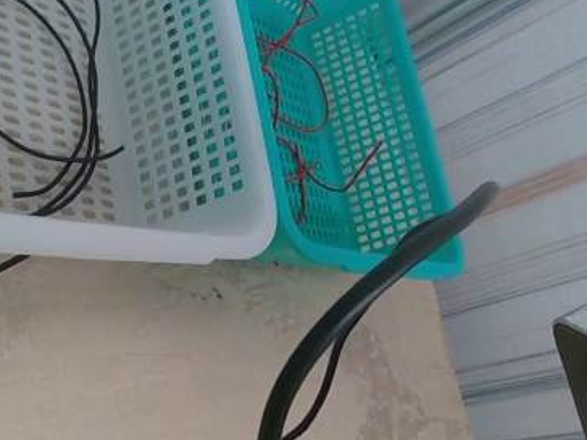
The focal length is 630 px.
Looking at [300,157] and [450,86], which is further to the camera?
[450,86]

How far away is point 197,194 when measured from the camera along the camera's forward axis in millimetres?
410

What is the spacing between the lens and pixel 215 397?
0.44 m

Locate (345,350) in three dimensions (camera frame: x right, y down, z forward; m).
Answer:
(0.049, 0.122, 0.582)

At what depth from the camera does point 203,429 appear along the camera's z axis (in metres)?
0.42

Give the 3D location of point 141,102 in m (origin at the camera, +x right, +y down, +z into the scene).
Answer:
(-0.107, -0.082, 0.446)

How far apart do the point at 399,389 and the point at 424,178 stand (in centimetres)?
21.1

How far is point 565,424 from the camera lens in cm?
72.0

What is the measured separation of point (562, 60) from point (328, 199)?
0.35 m

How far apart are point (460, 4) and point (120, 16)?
525 millimetres

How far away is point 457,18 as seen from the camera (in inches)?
33.50

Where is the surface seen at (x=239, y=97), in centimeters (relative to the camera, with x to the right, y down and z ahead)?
(-3.5, -7.8, 41.1)

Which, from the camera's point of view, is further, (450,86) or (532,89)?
(450,86)

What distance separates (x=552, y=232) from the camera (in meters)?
0.76

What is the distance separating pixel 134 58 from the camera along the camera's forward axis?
1.492 ft

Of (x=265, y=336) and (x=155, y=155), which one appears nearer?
(x=155, y=155)

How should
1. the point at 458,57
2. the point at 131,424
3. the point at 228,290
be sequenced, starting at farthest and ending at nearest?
the point at 458,57 → the point at 228,290 → the point at 131,424

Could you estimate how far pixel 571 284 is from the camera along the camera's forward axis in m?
0.73

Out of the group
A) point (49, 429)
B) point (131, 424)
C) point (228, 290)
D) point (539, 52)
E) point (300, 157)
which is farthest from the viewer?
point (539, 52)

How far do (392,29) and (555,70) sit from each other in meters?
0.24

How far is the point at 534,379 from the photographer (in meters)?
0.75

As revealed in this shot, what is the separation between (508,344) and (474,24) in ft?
1.33

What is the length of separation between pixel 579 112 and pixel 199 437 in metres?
0.58
